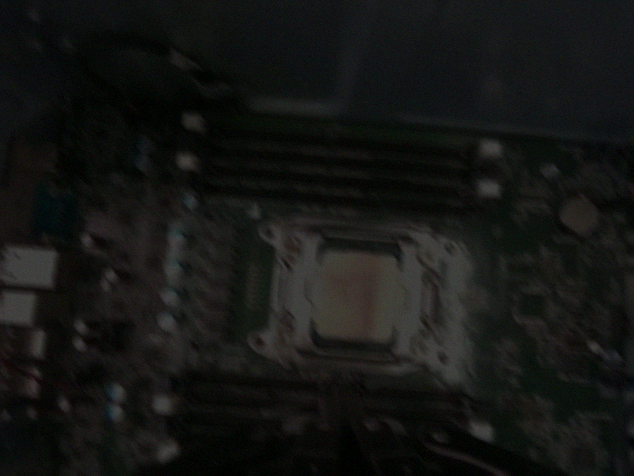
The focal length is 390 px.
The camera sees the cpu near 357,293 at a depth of 196 mm.
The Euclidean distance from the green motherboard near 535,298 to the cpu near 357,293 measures 96 mm.
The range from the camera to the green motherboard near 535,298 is 206 mm.
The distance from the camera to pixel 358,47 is 149 mm.
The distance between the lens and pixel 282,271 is 200 mm.
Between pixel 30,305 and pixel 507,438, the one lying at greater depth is pixel 507,438.
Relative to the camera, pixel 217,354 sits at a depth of 200 mm.
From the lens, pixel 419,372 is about 199 mm away.
